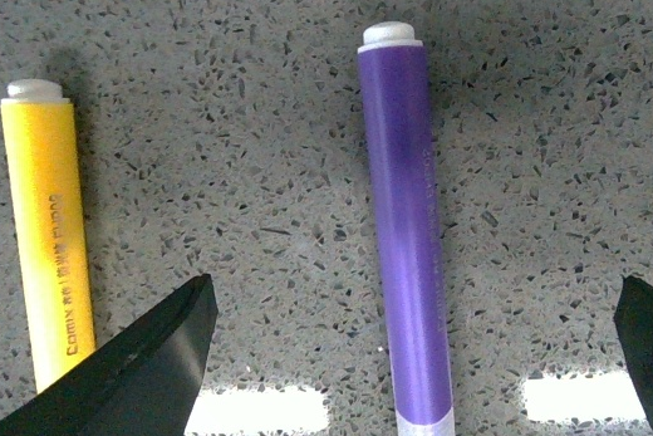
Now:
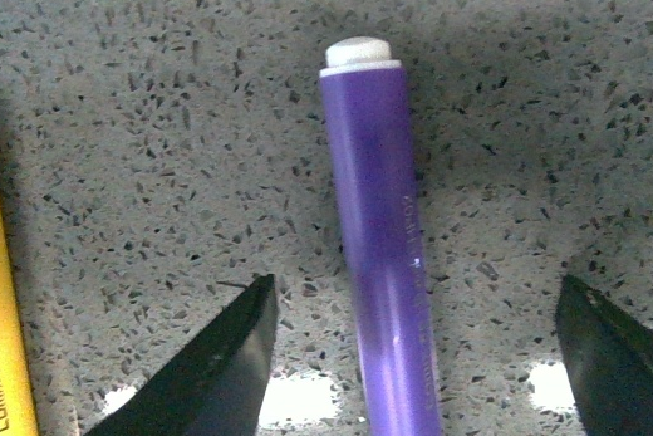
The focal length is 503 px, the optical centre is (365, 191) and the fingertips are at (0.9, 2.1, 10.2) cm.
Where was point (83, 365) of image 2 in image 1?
[139, 302]
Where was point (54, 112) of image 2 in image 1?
[129, 82]
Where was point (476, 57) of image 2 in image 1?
[482, 41]
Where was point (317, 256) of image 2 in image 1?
[347, 206]
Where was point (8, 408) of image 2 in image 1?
[77, 336]
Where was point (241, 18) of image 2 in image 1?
[292, 6]
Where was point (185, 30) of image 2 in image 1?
[244, 16]
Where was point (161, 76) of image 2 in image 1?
[222, 53]
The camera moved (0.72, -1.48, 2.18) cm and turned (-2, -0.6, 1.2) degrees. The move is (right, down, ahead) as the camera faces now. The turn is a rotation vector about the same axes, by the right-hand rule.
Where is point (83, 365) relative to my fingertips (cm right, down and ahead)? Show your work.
Same point in image 1: (139, 302)
Lens distortion: small
With the camera's turn undone = (139, 302) rotated by (2, 0.6, -1.2) degrees = (149, 288)
Disparity in y = 288 - 365 = -77 px
Pixels from centre = 288 - 191 = 97 px
Depth = (focal length * move down - pixels from centre * move ahead) / disparity = (503 * (-1.48) - 97 * 2.18) / (-77) = (-744.44 - 211.46) / (-77) = -955.9 / (-77) = 12.4 cm
Right of the camera = (x - centre x) * depth / focal length = (83 - 365) * 12.4 / 503 = -7.0 cm
Down from the camera = (y - centre y) * depth / focal length = (365 - 191) * 12.4 / 503 = 4.3 cm
Offset = (right, down, depth) - fingertips = (-7.0, 4.3, 12.4) - (0.9, 2.1, 10.2) = (-7.9, 2.2, 2.2) cm
Would the fingertips close on that exact spot? no
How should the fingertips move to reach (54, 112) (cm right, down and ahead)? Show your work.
Same point in image 1: (129, 82)
Lens distortion: small
With the camera's turn undone = (129, 82) rotated by (2, 0.6, -1.2) degrees = (131, 69)
Disparity in x = 131 - 54 = 77 px
Pixels from centre = 131 - 365 = -234 px
Depth = (focal length * move right - pixels from centre * move ahead) / disparity = (503 * 0.72 - (-234) * 2.18) / 77 = (362.16 - (-510.12)) / 77 = 872.28 / 77 = 11.3 cm
Right of the camera = (x - centre x) * depth / focal length = (54 - 365) * 11.3 / 503 = -7.0 cm
Down from the camera = (y - centre y) * depth / focal length = (112 - 191) * 11.3 / 503 = -1.8 cm
Offset = (right, down, depth) - fingertips = (-7.0, -1.8, 11.3) - (0.9, 2.1, 10.2) = (-7.9, -3.9, 1.1) cm
Would the fingertips close on that exact spot? no
